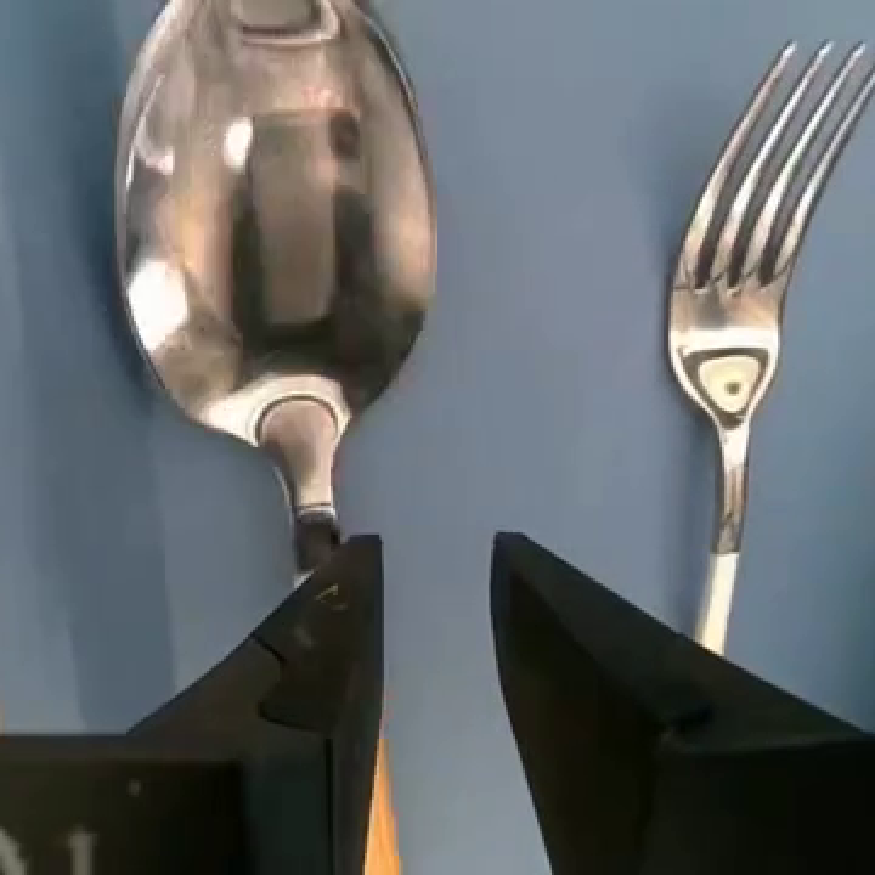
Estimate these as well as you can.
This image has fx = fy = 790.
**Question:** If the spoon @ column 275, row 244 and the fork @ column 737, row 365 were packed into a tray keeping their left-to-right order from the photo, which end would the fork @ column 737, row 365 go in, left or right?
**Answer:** right

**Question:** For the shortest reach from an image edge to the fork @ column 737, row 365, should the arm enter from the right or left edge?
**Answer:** right

